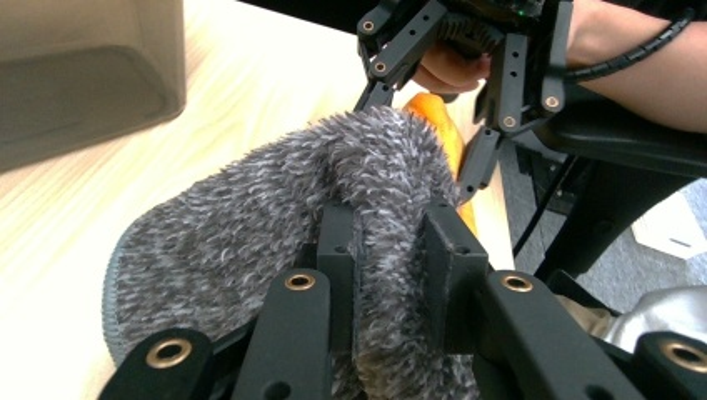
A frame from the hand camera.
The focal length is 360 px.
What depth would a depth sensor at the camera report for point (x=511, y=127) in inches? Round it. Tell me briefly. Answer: The camera is separated from point (x=511, y=127) by 6 inches.
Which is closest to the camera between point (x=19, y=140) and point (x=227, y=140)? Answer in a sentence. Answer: Between point (x=19, y=140) and point (x=227, y=140), the one closer to the camera is point (x=19, y=140).
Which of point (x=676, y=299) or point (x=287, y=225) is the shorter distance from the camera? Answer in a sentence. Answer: Of the two, point (x=676, y=299) and point (x=287, y=225), the one nearest the camera is point (x=287, y=225).
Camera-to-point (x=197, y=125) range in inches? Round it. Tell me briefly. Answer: The picture puts point (x=197, y=125) at a depth of 12 inches.
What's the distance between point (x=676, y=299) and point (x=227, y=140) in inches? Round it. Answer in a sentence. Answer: Measured point to point, point (x=676, y=299) and point (x=227, y=140) are 17 inches apart.
